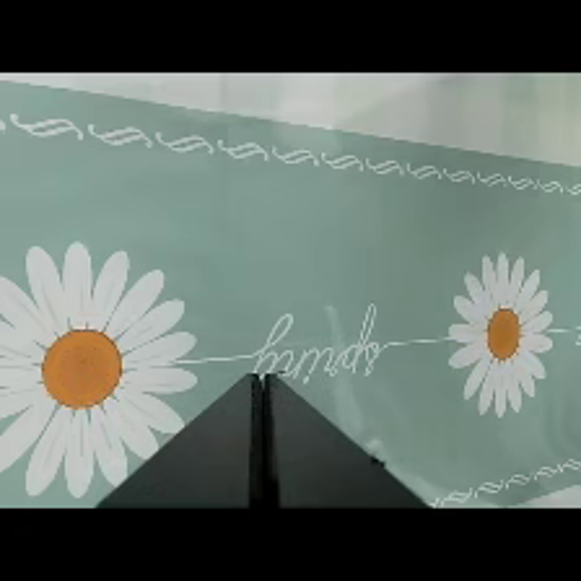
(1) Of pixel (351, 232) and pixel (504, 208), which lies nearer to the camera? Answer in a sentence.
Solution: Pixel (351, 232) is nearer the lens.
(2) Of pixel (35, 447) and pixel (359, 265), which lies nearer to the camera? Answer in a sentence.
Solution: Pixel (35, 447) is nearer the lens.
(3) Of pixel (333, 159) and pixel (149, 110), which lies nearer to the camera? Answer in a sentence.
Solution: Pixel (149, 110) is nearer the lens.
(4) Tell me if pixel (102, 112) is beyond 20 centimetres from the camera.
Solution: yes
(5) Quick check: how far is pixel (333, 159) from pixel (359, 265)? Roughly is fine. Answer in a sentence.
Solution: I'd say 7 centimetres.
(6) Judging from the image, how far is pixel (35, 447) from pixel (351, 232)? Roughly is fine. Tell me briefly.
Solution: 22 centimetres
